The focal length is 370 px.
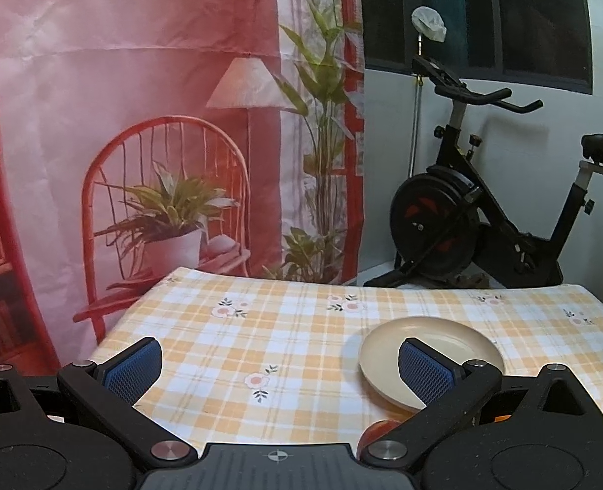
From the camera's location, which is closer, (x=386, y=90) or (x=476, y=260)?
(x=476, y=260)

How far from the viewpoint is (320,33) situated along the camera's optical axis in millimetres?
914

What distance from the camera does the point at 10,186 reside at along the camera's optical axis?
0.461m

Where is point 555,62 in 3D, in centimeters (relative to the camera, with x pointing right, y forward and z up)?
(114.2, 120.1, 80.8)

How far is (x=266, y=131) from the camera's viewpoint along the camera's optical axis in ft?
2.847

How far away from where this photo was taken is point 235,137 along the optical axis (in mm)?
804

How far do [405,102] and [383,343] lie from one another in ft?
5.076

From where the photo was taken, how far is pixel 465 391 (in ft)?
0.263

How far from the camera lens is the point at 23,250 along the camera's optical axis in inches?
19.78

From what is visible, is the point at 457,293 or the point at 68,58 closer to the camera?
the point at 68,58

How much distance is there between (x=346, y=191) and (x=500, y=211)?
628 millimetres

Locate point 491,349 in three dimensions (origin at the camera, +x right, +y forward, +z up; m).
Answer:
(0.261, 0.442, -0.139)

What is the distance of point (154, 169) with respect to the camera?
674mm

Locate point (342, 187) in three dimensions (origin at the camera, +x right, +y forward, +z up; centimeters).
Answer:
(13.0, 115.0, 18.0)

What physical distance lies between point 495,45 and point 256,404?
1.840 metres

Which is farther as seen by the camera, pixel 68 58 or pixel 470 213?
pixel 470 213

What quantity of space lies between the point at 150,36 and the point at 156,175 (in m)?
0.282

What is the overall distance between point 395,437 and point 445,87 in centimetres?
137.8

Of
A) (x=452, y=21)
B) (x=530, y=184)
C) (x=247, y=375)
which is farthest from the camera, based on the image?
(x=452, y=21)

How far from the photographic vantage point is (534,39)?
4.084 ft

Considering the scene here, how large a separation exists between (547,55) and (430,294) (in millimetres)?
1414

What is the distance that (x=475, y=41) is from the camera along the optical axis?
154.4 centimetres

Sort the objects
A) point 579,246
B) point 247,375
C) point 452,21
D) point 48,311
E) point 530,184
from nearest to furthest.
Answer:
1. point 247,375
2. point 48,311
3. point 579,246
4. point 530,184
5. point 452,21
